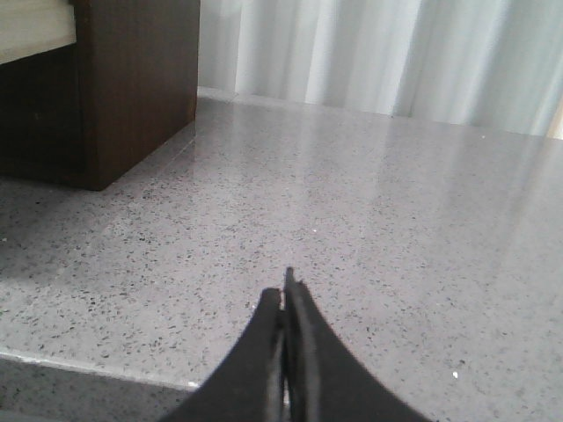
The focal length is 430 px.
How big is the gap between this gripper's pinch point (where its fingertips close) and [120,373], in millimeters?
121

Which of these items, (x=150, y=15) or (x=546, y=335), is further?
(x=150, y=15)

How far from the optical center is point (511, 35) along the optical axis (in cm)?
69.5

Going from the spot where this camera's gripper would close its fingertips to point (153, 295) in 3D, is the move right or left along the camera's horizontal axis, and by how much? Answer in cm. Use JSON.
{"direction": "left", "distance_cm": 7.4}

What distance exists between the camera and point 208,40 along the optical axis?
747 mm

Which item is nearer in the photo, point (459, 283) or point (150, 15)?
point (459, 283)

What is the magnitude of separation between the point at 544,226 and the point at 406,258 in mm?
175

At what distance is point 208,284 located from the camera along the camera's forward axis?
26.3 cm

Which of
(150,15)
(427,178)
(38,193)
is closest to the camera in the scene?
(38,193)

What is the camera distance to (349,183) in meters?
0.44

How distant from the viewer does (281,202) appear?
0.38 metres

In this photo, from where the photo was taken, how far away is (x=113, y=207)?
13.15 inches

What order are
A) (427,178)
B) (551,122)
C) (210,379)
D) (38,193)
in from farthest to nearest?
(551,122) > (427,178) > (38,193) > (210,379)

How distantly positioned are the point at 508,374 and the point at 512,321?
50mm

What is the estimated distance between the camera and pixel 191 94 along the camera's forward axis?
0.54 meters

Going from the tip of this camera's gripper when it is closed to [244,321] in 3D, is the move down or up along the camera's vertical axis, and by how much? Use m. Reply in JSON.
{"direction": "down", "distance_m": 0.034}

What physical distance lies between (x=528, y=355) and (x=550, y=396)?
0.094ft

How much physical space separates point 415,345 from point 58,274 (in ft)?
0.68

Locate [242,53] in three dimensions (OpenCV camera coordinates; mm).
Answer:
(-63, -254, 750)

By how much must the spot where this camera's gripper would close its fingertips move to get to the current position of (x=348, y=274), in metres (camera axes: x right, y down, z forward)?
(0.044, 0.018, 0.176)

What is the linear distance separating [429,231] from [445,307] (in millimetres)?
105

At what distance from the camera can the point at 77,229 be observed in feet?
0.98

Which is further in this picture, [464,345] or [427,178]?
[427,178]

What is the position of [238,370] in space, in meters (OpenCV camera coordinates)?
(-0.007, 0.029, 0.075)

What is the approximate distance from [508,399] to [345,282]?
107 mm

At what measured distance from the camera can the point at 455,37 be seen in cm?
70.5

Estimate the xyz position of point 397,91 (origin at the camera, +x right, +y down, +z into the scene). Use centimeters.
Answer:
(20.5, -18.9, 75.4)
